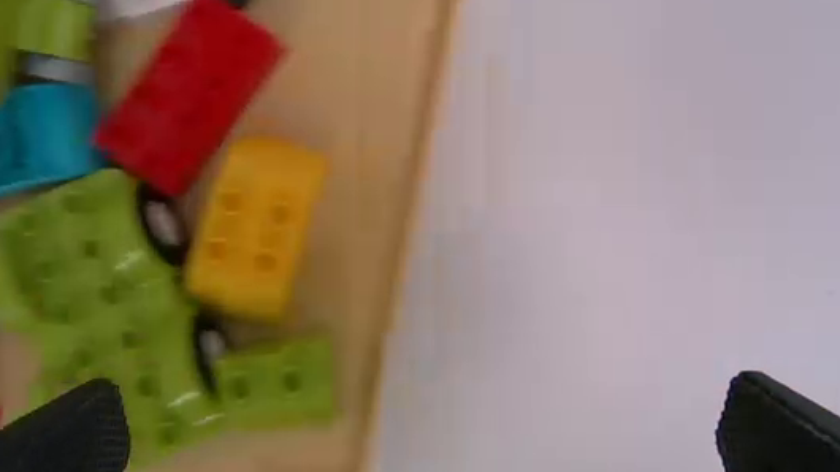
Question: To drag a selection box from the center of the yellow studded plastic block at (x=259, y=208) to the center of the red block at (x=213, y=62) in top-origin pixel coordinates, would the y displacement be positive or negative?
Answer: Negative

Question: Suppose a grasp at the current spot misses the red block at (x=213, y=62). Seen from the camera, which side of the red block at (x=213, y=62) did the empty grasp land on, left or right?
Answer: Right

